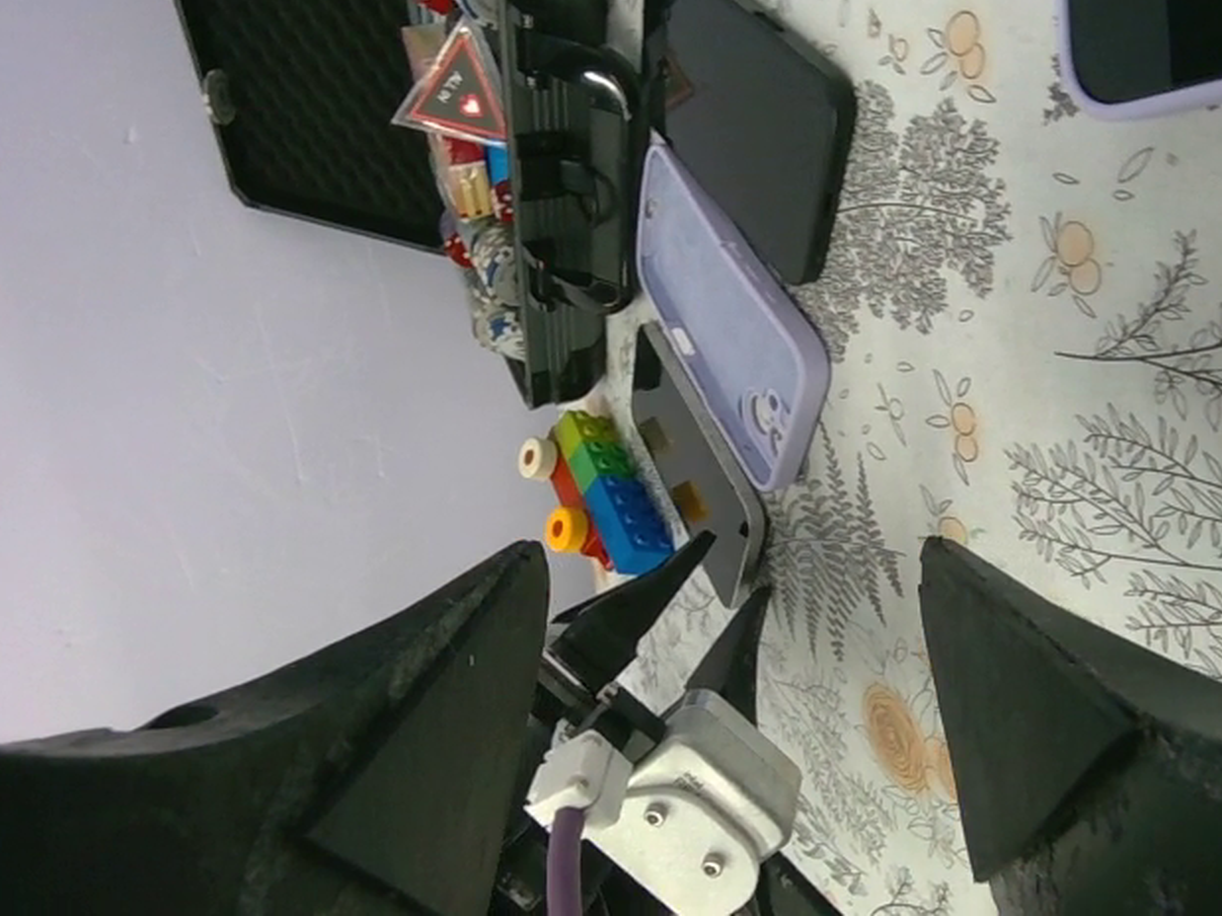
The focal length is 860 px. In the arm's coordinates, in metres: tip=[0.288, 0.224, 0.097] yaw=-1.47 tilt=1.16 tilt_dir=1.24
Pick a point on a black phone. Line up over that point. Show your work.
Black phone: at (761, 97)
Going straight down, the gripper lands at: (1126, 447)
Error right in the image ≈ -0.157 m
Error up in the image ≈ 0.059 m
Image right, in the arm's axes = (cos(yaw), sin(yaw)) = (cos(-1.47), sin(-1.47)) = (0.101, -0.995)
Image up, in the arm's axes = (-sin(yaw), cos(yaw)) = (0.995, 0.101)
Move = error right × image right + error up × image up = -0.157 × (0.101, -0.995) + 0.059 × (0.995, 0.101) = (0.043, 0.162) m
New position = tip + move = (0.288, 0.224) + (0.043, 0.162) = (0.331, 0.386) m
Distance to move = √(0.043² + 0.162²) = 0.168 m
Lined up already (within 0.02 m)? 0.168 ≥ 0.02, so no
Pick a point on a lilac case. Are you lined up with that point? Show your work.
Lilac case: at (737, 328)
Going straight down, the gripper lands at: (1126, 447)
Error right in the image ≈ -0.182 m
Error up in the image ≈ -0.029 m (measured in the arm's xy plane; from this camera angle, the point appears above the landing spot)
Image right, in the arm's axes = (cos(yaw), sin(yaw)) = (cos(-1.47), sin(-1.47)) = (0.101, -0.995)
Image up, in the arm's axes = (-sin(yaw), cos(yaw)) = (0.995, 0.101)
Move = error right × image right + error up × image up = -0.182 × (0.101, -0.995) + (-0.029) × (0.995, 0.101) = (-0.047, 0.178) m
New position = tip + move = (0.288, 0.224) + (-0.047, 0.178) = (0.241, 0.402) m
Distance to move = √((-0.047)² + 0.178²) = 0.184 m
Lined up (within 0.02 m)? 0.184 ≥ 0.02, so no
